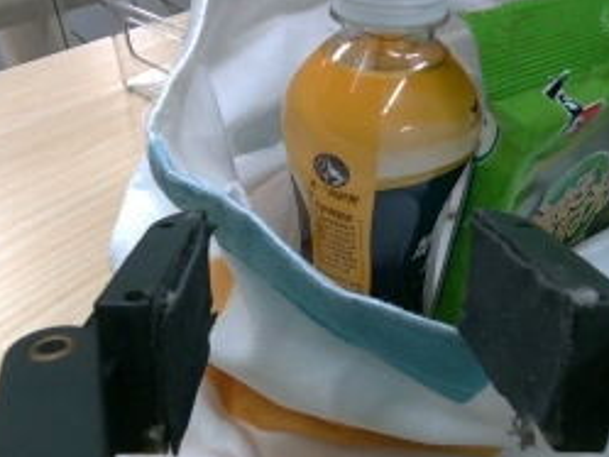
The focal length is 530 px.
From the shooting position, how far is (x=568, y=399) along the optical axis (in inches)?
2.87

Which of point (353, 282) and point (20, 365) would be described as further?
point (353, 282)

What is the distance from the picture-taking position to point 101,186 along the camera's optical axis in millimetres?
334

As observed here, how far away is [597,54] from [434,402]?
4.25 inches

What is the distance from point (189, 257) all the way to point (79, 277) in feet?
0.706

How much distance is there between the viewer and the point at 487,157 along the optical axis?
15.1 centimetres

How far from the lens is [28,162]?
356 millimetres

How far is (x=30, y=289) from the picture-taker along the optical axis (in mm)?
268

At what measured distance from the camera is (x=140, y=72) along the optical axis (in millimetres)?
449

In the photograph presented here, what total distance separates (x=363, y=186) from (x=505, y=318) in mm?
73

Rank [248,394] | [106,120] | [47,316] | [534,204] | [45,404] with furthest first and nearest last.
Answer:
1. [106,120]
2. [47,316]
3. [248,394]
4. [534,204]
5. [45,404]

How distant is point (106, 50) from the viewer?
1.660ft

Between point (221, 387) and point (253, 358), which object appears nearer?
point (253, 358)

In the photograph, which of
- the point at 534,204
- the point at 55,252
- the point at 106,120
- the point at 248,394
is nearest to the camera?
the point at 534,204

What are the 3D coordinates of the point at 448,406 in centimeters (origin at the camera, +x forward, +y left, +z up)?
(14.7, -3.9, -4.9)

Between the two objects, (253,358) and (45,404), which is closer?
(45,404)

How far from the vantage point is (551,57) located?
0.141 meters

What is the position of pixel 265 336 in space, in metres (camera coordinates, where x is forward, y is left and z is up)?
(0.148, 0.011, -0.030)

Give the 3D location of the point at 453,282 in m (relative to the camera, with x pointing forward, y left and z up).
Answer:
(0.176, -0.049, -0.018)

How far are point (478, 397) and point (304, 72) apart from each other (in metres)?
0.102

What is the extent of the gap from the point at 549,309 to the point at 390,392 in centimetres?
8.3

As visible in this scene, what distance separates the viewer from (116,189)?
0.333 metres

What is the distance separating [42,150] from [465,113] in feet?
1.045
